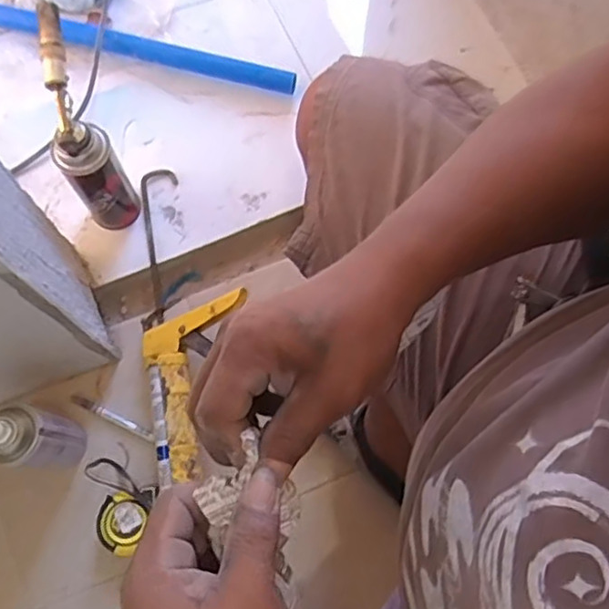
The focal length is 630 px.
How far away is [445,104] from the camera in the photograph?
19.55 inches

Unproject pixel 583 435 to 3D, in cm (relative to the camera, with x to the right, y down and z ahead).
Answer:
(12.6, 5.9, 28.3)

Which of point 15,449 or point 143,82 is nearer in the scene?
point 15,449

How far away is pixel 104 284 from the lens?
83.7cm

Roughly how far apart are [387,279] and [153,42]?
2.413 ft

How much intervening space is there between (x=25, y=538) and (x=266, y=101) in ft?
2.17

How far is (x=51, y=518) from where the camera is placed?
31.63 inches

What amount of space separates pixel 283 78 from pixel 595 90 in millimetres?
617

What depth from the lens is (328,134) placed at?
513mm

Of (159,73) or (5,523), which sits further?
(159,73)

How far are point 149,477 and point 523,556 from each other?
0.59m

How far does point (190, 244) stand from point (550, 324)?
0.57 meters

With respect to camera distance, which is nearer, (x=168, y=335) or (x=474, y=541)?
(x=474, y=541)

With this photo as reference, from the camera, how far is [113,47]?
0.90 meters

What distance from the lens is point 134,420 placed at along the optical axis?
2.657ft

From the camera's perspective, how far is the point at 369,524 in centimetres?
78.9

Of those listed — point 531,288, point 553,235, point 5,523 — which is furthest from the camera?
point 5,523

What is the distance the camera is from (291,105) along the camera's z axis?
901 millimetres

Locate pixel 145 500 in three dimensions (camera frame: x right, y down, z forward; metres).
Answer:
(-0.186, 0.230, 0.742)

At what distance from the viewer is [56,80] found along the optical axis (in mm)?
648

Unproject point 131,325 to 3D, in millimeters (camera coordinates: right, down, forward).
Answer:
(-229, 28, 834)

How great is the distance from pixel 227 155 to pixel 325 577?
574mm

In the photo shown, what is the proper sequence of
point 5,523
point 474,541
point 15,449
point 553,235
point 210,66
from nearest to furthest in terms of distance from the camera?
point 474,541, point 553,235, point 15,449, point 5,523, point 210,66
